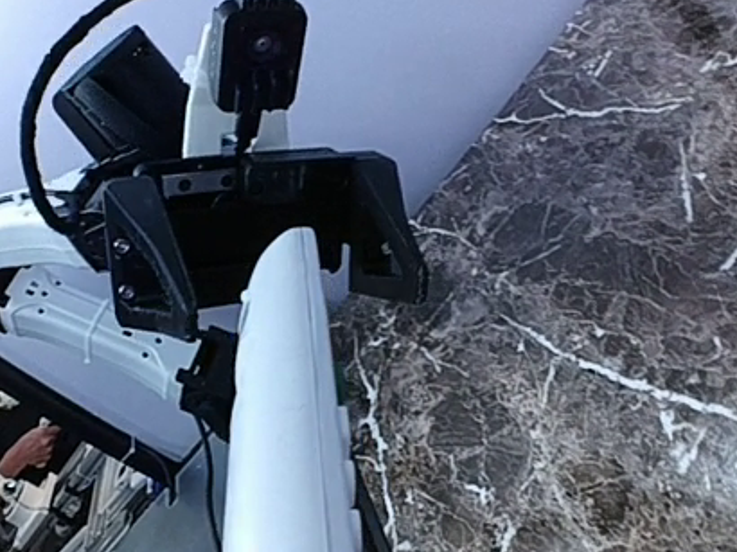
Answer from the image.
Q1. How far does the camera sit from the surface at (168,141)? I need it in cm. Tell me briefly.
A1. About 31.0 cm from the camera.

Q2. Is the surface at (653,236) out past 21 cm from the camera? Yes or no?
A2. yes

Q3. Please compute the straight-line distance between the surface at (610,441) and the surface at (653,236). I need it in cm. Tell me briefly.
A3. Around 15.6 cm, point to point.

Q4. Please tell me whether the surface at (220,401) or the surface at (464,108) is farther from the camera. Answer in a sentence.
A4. The surface at (464,108) lies farther out.

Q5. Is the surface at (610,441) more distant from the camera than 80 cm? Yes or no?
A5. no

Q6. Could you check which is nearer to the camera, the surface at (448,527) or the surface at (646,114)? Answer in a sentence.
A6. The surface at (448,527) is nearer the lens.

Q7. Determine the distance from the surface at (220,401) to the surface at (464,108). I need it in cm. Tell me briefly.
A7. Estimated: 47.4 cm.

